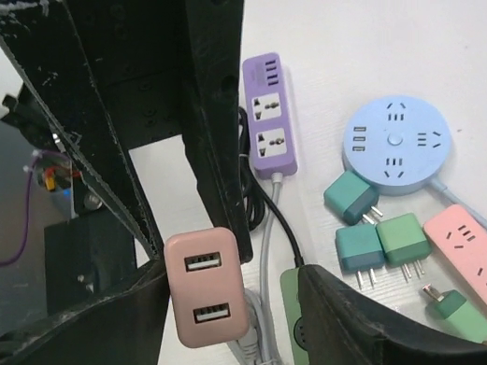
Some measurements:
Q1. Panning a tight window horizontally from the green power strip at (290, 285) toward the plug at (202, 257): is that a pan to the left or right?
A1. left

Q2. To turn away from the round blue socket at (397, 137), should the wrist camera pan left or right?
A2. left

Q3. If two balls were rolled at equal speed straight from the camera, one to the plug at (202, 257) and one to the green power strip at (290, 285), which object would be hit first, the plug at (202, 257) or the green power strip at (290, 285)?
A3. the plug

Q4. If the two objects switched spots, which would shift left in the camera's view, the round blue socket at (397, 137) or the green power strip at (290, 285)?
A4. the round blue socket

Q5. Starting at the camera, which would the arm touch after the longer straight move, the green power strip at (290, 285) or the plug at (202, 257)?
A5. the green power strip

